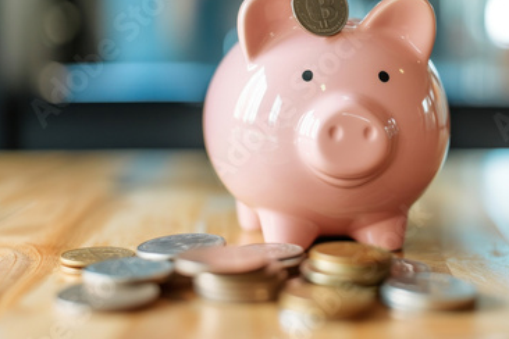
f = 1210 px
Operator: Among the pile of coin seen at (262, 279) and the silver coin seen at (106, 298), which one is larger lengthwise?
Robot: the pile of coin
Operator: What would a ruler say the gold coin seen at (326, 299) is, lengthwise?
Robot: about 2.9 cm
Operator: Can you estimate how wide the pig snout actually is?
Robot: about 3.4 cm
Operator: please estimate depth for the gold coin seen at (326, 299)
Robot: about 37.8 cm
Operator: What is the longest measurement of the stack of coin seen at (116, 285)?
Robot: about 3.8 cm
